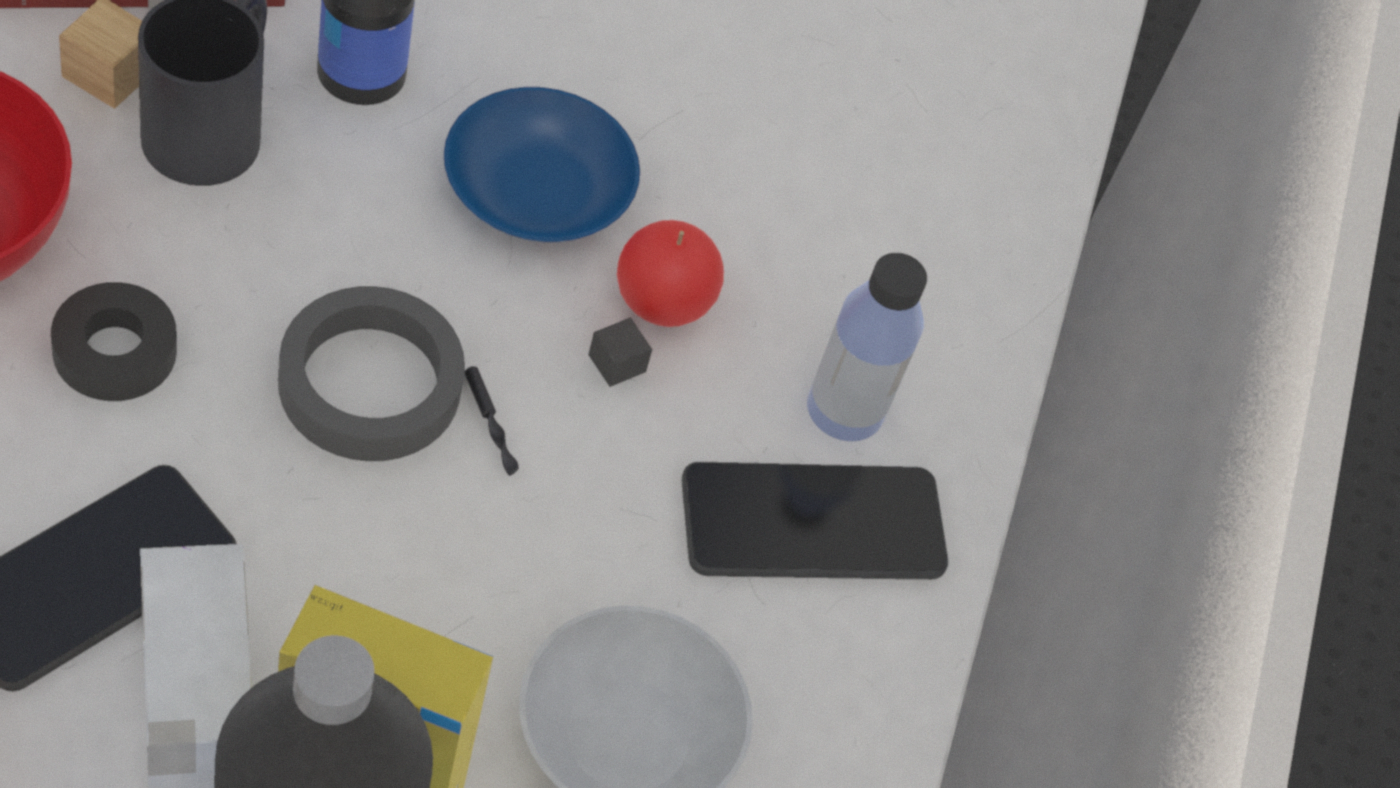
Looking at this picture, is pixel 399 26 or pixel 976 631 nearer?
pixel 976 631

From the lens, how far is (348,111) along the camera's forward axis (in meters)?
1.461

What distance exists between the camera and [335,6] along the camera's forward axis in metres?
1.403

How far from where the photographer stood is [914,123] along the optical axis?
1.537m

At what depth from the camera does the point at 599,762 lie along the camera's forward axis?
1244 millimetres

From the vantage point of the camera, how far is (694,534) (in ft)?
4.352

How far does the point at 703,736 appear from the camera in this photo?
1.258 metres

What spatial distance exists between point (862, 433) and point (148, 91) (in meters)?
0.453

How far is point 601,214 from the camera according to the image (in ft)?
4.714

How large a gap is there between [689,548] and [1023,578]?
2.182ft

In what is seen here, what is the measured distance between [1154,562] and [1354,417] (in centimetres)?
103.9

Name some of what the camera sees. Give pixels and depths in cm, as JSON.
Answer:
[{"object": "bowl", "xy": [635, 703], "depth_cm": 126.7}]

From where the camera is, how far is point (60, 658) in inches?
48.01

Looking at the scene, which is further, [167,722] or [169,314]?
[169,314]

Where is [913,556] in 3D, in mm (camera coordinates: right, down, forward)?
(120, 91, 1344)

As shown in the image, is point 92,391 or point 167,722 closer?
point 167,722

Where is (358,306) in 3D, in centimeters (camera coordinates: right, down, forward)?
(-19.3, -5.0, 135.3)

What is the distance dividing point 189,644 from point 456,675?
17.0 cm
